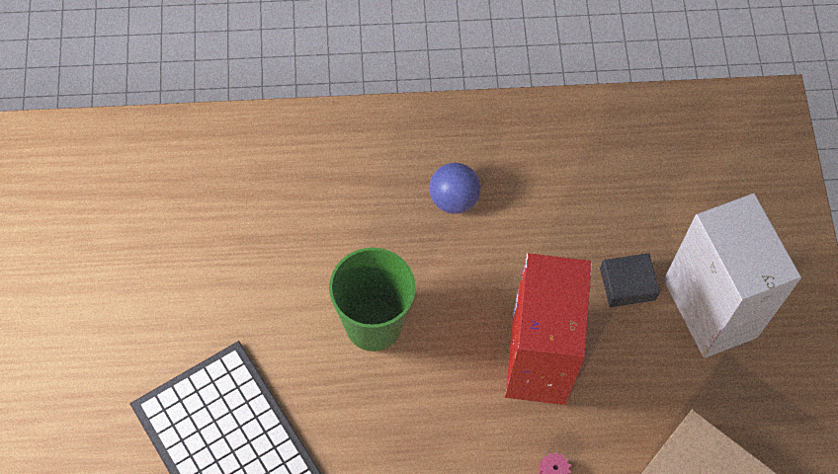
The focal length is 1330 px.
Please determine how far apart the block at column 629, row 279 and pixel column 659, row 131 are. Report lengths in centimeters. -> ~20 cm.
Depth comparison between the box at column 730, row 275 and pixel column 492, row 213: which is farther? -> Pixel column 492, row 213.
pixel column 544, row 367 further than 63 cm from cam
Yes or no? -> Yes.
